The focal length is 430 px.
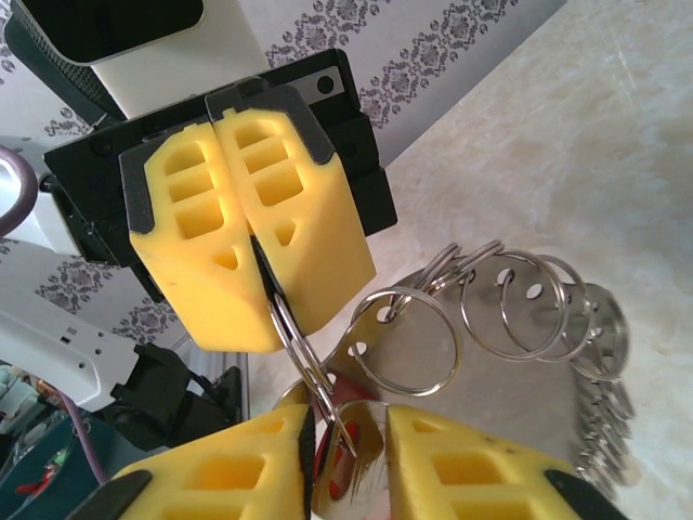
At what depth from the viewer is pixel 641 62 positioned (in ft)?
1.410

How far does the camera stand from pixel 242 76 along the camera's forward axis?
14.3 cm

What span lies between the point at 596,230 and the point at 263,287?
0.340 metres

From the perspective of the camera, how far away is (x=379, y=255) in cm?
53.0

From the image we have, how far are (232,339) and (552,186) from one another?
0.392 metres

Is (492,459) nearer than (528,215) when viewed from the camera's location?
Yes

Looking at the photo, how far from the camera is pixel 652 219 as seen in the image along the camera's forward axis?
0.314 metres

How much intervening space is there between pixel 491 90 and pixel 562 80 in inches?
4.67

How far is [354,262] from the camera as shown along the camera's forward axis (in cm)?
10.0

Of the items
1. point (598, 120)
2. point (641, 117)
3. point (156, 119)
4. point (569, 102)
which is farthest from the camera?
point (569, 102)

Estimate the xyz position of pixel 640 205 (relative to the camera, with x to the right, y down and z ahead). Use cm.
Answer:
(22.8, -4.6, 32.8)

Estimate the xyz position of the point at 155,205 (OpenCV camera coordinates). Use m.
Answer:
(-0.044, -0.014, 0.097)

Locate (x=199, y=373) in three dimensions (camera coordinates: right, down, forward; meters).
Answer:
(-0.225, 0.166, 0.649)

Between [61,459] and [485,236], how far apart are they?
0.770 metres

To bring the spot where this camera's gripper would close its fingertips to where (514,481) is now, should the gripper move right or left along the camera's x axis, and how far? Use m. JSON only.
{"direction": "right", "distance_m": 0.024}

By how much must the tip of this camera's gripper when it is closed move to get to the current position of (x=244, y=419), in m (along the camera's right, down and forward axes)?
(-0.121, 0.147, 0.404)

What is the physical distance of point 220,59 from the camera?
0.446ft

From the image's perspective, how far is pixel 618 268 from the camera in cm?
30.8

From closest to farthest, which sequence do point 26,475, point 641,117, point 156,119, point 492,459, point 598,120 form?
point 492,459
point 156,119
point 641,117
point 598,120
point 26,475

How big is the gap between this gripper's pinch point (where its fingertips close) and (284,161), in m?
0.062

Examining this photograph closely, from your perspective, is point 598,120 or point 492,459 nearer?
point 492,459

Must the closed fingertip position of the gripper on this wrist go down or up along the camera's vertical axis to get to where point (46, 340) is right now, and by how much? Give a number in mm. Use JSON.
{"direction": "down", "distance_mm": 32}

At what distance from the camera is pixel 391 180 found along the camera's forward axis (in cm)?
63.6

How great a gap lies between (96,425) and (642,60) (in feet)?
2.695

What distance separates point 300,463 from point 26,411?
141.1cm

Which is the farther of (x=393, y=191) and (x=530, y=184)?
(x=393, y=191)

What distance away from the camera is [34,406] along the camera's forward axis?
114.1cm
